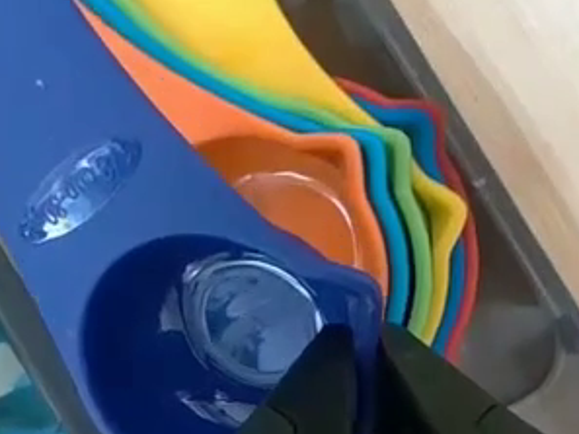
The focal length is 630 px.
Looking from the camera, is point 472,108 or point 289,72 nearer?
point 289,72

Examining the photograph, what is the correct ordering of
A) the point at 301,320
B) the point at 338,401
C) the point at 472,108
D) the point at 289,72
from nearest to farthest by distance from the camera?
the point at 338,401, the point at 301,320, the point at 289,72, the point at 472,108

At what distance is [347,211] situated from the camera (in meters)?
0.119

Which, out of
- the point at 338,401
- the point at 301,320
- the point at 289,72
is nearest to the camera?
the point at 338,401

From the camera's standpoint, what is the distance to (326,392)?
0.251ft

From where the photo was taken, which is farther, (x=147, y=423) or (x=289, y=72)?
(x=289, y=72)

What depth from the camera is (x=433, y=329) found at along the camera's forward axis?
0.408 feet

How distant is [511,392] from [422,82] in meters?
0.098

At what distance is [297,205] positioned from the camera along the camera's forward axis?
0.121 m

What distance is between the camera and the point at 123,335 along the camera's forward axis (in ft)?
0.373

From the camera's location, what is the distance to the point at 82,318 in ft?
0.360

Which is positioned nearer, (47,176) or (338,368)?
(338,368)

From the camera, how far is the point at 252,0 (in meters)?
0.136

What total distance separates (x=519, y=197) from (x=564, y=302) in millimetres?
33

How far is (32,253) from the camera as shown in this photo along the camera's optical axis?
4.51 inches

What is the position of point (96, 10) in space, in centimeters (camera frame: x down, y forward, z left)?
(-4.4, 13.7, 4.1)

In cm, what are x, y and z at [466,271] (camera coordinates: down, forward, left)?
(1.2, 13.3, -3.7)

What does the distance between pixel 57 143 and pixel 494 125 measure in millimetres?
123

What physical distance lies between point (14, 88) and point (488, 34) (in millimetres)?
129

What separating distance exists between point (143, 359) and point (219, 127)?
4.6 centimetres

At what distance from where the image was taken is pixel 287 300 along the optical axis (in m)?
0.110

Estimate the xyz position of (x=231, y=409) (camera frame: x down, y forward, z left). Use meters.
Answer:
(0.036, 0.115, 0.011)
